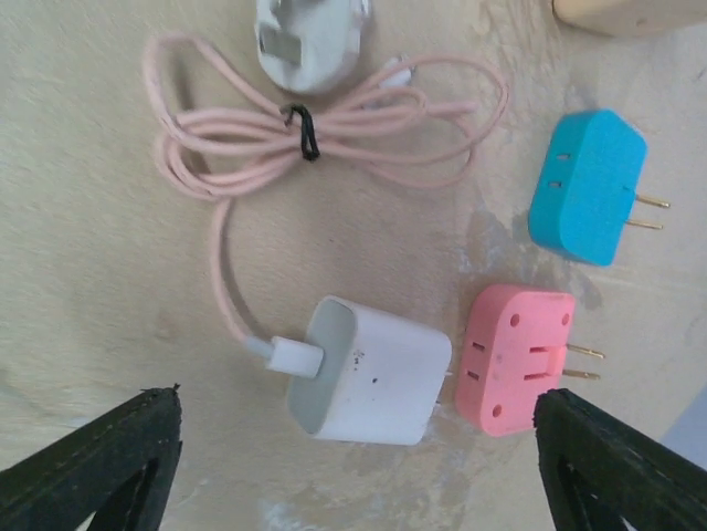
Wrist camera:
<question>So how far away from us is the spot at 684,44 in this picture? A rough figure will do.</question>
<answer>approx. 0.24 m</answer>
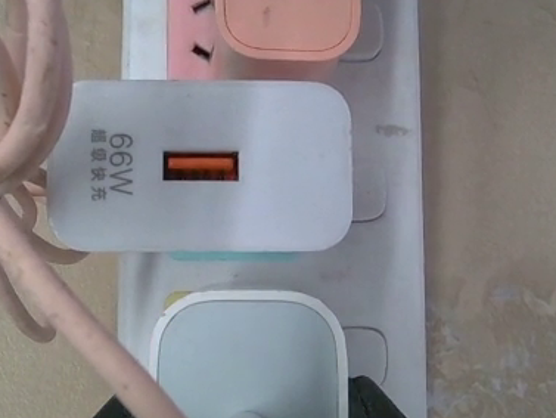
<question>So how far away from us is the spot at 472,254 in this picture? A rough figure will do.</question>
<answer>approx. 0.22 m</answer>
